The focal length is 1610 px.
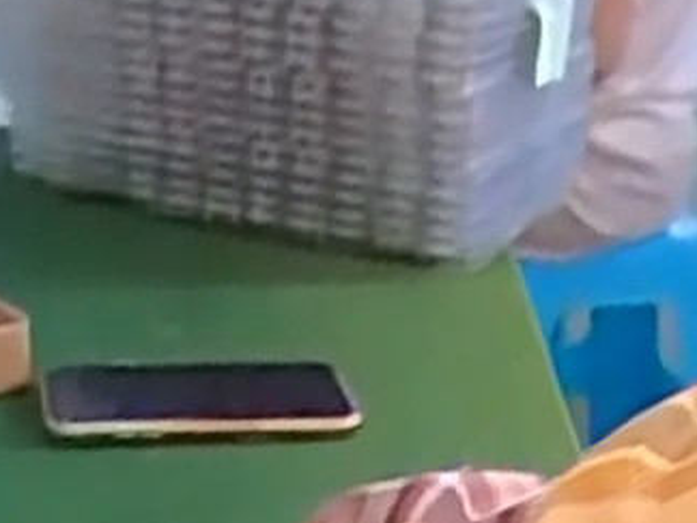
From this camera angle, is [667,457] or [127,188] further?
[127,188]

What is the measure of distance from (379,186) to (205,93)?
149 mm

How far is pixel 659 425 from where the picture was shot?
25.7cm

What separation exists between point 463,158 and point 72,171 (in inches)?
13.39

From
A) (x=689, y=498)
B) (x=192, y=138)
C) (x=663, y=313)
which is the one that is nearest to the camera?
(x=689, y=498)

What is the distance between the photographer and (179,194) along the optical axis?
1184 mm

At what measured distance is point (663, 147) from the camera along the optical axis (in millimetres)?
2057

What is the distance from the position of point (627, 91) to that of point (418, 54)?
932mm

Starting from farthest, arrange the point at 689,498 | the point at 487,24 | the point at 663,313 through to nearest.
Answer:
the point at 663,313 → the point at 487,24 → the point at 689,498

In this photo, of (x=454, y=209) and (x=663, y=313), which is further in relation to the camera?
(x=663, y=313)

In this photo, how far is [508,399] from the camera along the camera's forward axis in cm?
119.7

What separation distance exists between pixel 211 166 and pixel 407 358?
0.200m

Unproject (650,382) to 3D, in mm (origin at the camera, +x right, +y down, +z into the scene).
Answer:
(483, 193, 2595)

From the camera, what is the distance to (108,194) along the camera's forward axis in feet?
4.060

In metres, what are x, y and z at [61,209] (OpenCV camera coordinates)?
(-0.215, -0.039, 1.204)

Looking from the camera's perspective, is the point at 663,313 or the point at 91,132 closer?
the point at 91,132

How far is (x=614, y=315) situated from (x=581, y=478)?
224.4cm

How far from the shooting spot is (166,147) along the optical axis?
1.180 m

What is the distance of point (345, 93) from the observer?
3.567ft

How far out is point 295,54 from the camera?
108.7 centimetres

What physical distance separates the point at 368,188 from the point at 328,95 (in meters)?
0.068

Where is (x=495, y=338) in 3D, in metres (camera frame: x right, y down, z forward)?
(0.105, 0.055, 1.151)

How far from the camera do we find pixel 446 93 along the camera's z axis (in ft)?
3.434
